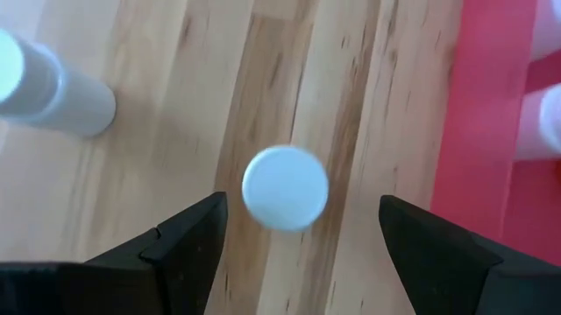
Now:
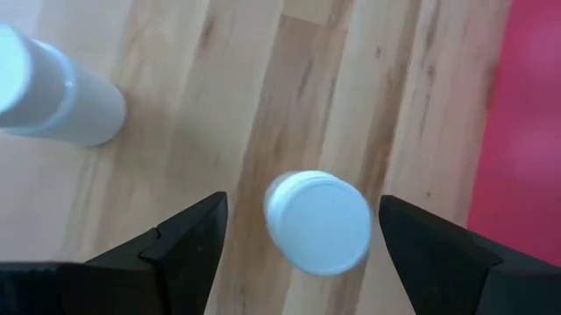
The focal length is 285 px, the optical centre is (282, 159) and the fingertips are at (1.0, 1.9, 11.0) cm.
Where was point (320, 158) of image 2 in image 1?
[292, 141]
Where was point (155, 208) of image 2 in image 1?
[145, 194]
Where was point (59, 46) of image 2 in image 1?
[56, 50]
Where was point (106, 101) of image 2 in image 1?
[97, 96]
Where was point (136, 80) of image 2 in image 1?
[124, 78]
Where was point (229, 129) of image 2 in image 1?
[208, 119]
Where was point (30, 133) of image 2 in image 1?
[26, 123]
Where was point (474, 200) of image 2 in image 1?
[438, 172]
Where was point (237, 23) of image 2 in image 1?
[212, 23]
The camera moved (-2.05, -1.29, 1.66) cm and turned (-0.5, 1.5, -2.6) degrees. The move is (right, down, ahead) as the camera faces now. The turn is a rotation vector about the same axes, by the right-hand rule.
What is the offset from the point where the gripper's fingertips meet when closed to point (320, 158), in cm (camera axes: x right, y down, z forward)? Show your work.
In image 1: (292, 141)
Lens distortion: small
Corrected for the turn = (292, 141) rotated by (0.5, -1.5, 2.6) degrees = (285, 139)
Parallax in x = 285 - 320 = -35 px
Pixels from centre = 285 - 282 = 3 px
Depth = (focal length * move right - pixels from centre * move ahead) / parallax = (285 * (-2.05) - 3 * 1.66) / (-35) = (-584.25 - 4.98) / (-35) = -589.23 / (-35) = 16.8 cm
Right of the camera = (x - centre x) * depth / focal length = (320 - 282) * 16.8 / 285 = 2.2 cm
Down from the camera = (y - centre y) * depth / focal length = (158 - 159) * 16.8 / 285 = -0.1 cm
From the fingertips = (right, down, depth) - fingertips = (2.2, -0.1, 16.8) - (1.0, 1.9, 11.0) = (1.2, -2.0, 5.8) cm
Between the fingers? no
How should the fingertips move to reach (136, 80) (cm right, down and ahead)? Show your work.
In image 1: (124, 78)
Lens distortion: small
Corrected for the turn = (124, 78) rotated by (0.5, -1.5, 2.6) degrees = (118, 67)
Parallax in x = 118 - 136 = -18 px
Pixels from centre = 118 - 282 = -164 px
Depth = (focal length * move right - pixels from centre * move ahead) / parallax = (285 * (-2.05) - (-164) * 1.66) / (-18) = (-584.25 - (-272.24)) / (-18) = -312.01 / (-18) = 17.3 cm
Right of the camera = (x - centre x) * depth / focal length = (136 - 282) * 17.3 / 285 = -8.9 cm
Down from the camera = (y - centre y) * depth / focal length = (80 - 159) * 17.3 / 285 = -4.8 cm
From the fingertips = (right, down, depth) - fingertips = (-8.9, -4.8, 17.3) - (1.0, 1.9, 11.0) = (-9.9, -6.7, 6.3) cm
Between the fingers? no
